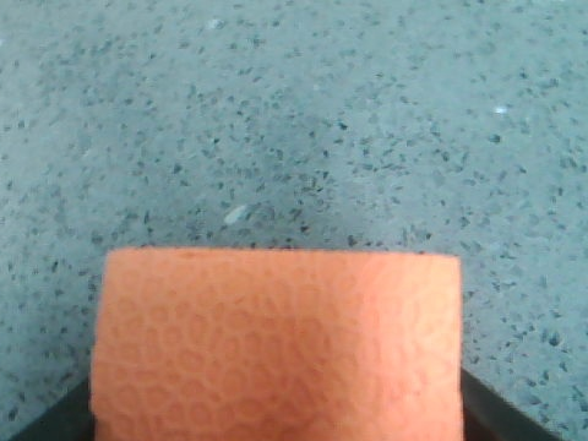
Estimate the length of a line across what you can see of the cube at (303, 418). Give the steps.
Physical span ≈ 5.6 cm
Edges: (94, 418), (463, 418)
Span in the image = 463 − 94 = 369 px
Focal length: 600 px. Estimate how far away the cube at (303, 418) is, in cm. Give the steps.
Distance = focal length × physical span / span in the image = 600 × 5.6 / 369 = 9.1 cm
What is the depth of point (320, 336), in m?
0.093
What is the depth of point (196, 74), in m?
0.181
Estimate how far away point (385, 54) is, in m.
0.175
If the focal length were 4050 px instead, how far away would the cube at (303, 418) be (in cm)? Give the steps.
Distance = focal length × physical span / span in the image = 4050 × 5.6 / 369 = 61.5 cm
